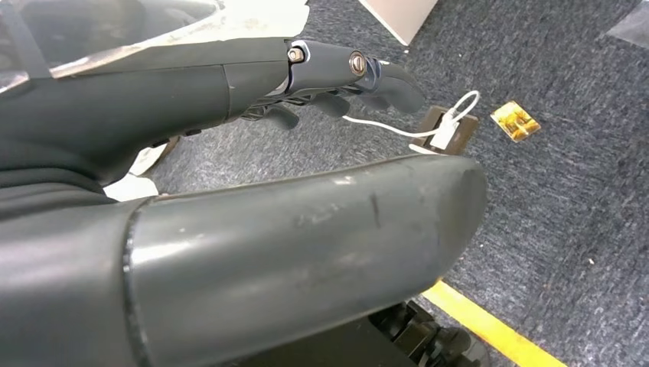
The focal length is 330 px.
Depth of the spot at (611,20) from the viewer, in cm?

That's 49.5 cm.

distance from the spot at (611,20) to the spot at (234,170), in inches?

About 30.1 in.

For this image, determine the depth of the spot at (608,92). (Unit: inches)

The camera is 18.6 in from the spot at (608,92).

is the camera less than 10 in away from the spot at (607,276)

no

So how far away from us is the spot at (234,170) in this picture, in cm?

It's roughly 81.9 cm from the lens.

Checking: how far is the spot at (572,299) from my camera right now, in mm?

Close to 438 mm.

